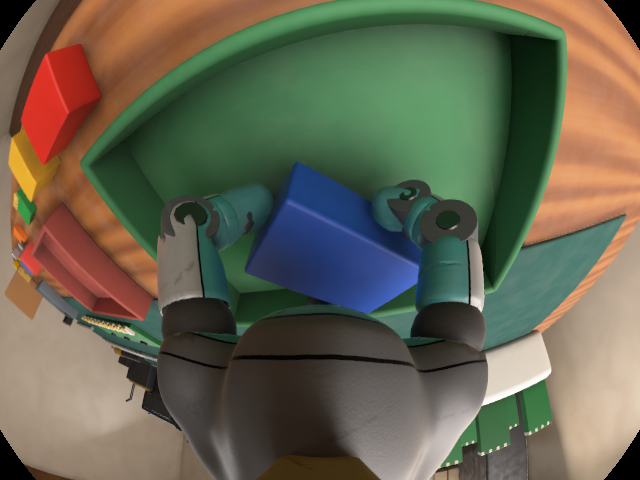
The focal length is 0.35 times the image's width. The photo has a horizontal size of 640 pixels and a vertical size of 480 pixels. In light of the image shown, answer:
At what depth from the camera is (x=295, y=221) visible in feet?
0.28

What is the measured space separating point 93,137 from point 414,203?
0.23m

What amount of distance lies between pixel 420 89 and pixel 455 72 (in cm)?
2.3

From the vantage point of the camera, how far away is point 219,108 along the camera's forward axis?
0.10 meters

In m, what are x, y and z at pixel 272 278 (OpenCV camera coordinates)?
(-0.025, 0.020, 0.115)

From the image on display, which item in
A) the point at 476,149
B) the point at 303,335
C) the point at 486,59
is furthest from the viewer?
the point at 476,149

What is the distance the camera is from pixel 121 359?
117.9 centimetres

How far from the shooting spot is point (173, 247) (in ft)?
0.20

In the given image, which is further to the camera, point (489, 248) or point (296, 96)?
point (489, 248)

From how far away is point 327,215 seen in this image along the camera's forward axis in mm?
86

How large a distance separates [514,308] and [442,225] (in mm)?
377

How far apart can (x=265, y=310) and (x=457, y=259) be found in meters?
0.18

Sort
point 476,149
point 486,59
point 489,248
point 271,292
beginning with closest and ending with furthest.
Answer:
point 486,59 < point 476,149 < point 489,248 < point 271,292

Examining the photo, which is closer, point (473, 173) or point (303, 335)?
point (303, 335)

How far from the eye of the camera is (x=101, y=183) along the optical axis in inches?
3.39

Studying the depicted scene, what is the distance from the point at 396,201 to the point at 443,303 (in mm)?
52

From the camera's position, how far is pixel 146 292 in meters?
0.26

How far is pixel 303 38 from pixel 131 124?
3.43 inches

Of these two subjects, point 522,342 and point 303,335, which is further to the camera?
point 522,342

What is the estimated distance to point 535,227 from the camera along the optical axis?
15.4cm

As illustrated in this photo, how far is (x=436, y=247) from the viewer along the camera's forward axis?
68mm

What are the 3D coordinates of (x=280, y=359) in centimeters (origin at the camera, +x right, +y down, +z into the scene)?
(-0.6, 1.7, 2.8)

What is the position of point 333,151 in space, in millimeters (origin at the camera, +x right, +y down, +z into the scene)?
(7, -48, 116)
